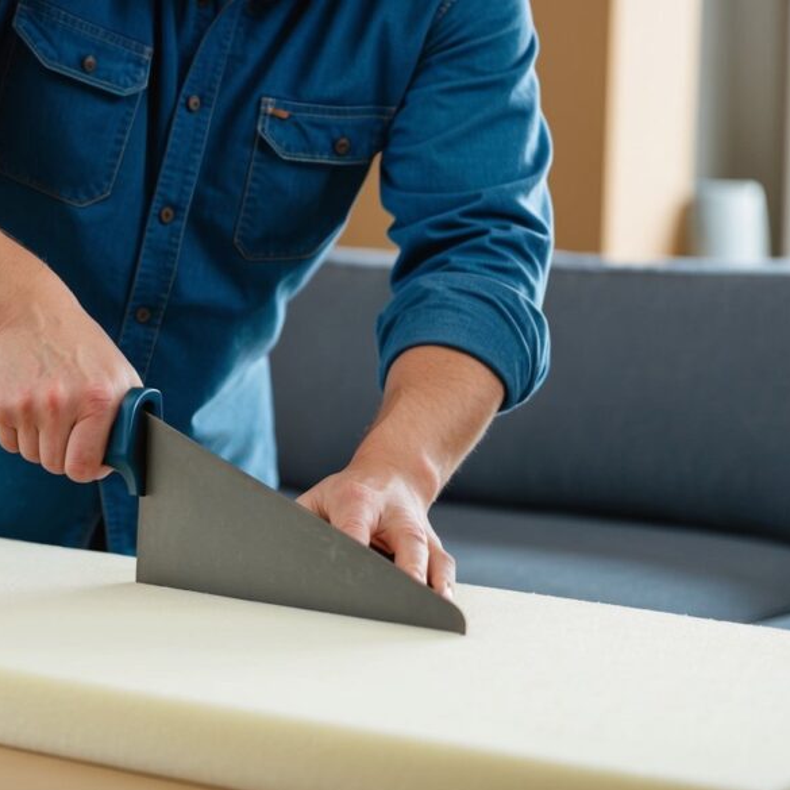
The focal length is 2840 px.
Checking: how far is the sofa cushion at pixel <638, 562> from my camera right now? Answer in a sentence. I'd estimate 3.1 meters.
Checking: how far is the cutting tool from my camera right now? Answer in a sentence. I'd estimate 1.9 meters.
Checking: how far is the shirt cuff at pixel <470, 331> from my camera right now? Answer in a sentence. I'd estimate 2.1 meters.
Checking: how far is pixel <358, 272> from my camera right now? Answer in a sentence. I'd estimate 3.7 meters.
